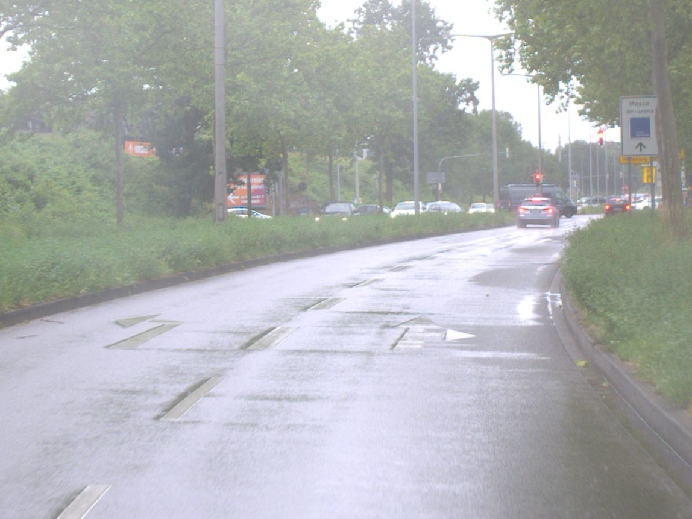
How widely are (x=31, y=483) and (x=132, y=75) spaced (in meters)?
56.8

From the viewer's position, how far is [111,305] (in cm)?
2505

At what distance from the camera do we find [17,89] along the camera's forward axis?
228 ft

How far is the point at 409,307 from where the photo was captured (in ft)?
55.6

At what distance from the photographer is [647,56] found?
1665 cm

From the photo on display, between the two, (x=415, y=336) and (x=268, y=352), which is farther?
(x=415, y=336)

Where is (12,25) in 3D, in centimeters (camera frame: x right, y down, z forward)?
(-828, -576, 5105)

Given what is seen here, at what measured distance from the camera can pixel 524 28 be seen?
55.0 feet

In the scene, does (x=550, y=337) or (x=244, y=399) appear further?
(x=550, y=337)

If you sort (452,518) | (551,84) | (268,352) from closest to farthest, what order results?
(452,518) < (551,84) < (268,352)

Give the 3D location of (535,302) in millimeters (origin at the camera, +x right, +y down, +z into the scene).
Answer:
(1534, 345, 16776)

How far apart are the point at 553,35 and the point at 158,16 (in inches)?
1979

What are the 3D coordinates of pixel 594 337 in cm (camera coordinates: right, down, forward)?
(245, 77, 2043)

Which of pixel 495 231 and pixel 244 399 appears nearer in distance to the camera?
pixel 244 399

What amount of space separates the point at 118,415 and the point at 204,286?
54.6 feet

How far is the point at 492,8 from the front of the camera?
16.7 meters

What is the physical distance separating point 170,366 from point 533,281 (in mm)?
3093

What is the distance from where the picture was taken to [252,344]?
19.0 metres

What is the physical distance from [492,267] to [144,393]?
3.46m

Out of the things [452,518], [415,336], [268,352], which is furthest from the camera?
[415,336]

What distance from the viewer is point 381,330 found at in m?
16.8

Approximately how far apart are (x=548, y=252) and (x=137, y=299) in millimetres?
10843

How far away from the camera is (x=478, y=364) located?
16921 millimetres
